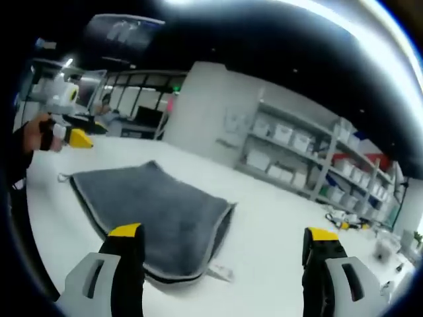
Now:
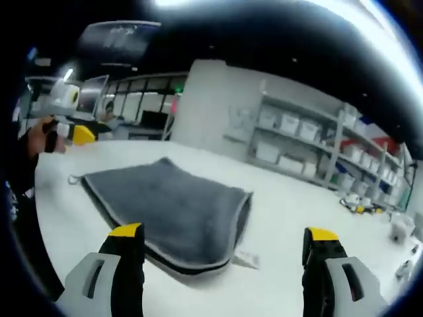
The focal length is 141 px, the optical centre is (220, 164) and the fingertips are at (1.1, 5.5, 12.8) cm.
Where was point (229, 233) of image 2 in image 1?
[207, 245]
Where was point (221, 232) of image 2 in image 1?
[200, 243]
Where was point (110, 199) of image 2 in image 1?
[95, 201]
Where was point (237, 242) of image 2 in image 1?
[213, 255]
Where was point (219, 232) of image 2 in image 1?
[199, 243]
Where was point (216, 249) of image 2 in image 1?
[194, 260]
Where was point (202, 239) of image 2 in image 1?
[181, 249]
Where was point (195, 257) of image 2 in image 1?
[172, 267]
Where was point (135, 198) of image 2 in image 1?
[120, 202]
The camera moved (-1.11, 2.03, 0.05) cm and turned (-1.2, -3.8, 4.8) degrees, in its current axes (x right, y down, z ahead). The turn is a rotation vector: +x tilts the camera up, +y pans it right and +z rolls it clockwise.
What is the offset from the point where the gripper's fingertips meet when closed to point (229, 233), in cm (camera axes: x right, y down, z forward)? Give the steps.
Match in image 1: (207, 245)
Lens distortion: too large to triangulate
Depth ≈ 20.5 cm
Right of the camera ≈ 1.5 cm
Down from the camera ≈ 11.0 cm
Offset = (right, down, depth) − fingertips = (1.5, 11.0, 20.5) − (1.1, 5.5, 12.8) = (0.4, 5.5, 7.7) cm
Between the fingers? no
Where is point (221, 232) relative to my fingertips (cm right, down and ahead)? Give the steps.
Match in image 1: (200, 243)
Lens distortion: too large to triangulate
Depth ≈ 19.6 cm
Right of the camera ≈ 0.1 cm
Down from the camera ≈ 10.4 cm
Offset = (right, down, depth) − fingertips = (0.1, 10.4, 19.6) − (1.1, 5.5, 12.8) = (-1.0, 4.9, 6.8) cm
Between the fingers? no
